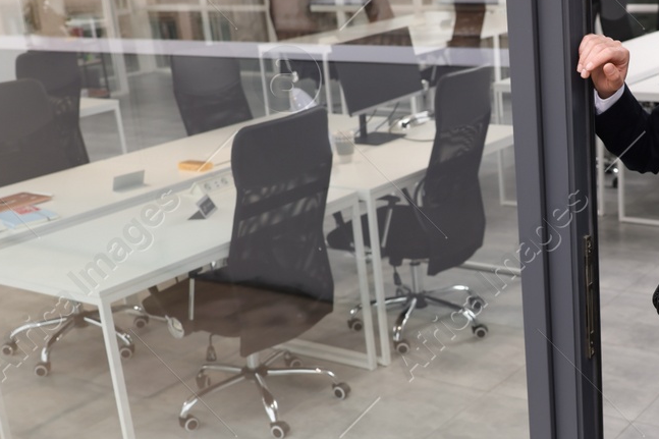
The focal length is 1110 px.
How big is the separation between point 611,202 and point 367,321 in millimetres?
3661

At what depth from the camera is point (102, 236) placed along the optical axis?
2796mm

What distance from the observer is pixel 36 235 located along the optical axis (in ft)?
9.73

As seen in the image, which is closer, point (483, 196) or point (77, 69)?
point (483, 196)

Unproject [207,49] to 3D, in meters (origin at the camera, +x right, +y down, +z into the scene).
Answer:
(-0.25, -0.35, 2.42)

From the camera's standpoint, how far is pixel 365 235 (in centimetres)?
233

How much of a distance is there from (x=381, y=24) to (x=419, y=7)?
11cm

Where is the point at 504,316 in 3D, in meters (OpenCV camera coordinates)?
(0.34, 0.18, 2.10)

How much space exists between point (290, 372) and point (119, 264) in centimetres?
53

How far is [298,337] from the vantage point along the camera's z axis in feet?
8.25

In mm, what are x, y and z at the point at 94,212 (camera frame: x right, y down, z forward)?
(-558, -14, 2792)

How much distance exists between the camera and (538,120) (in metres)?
1.85

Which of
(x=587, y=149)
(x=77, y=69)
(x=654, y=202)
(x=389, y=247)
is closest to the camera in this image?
(x=587, y=149)

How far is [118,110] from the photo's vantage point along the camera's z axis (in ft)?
8.65

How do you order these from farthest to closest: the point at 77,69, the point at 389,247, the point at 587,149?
the point at 77,69 → the point at 389,247 → the point at 587,149

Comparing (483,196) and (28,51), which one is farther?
(28,51)

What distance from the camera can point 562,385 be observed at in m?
2.01

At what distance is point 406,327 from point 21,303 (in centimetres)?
123

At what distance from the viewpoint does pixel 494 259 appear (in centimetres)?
206

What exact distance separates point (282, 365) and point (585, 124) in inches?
39.9

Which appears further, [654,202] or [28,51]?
[654,202]

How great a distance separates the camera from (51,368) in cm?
310

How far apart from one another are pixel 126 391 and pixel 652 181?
4162 millimetres
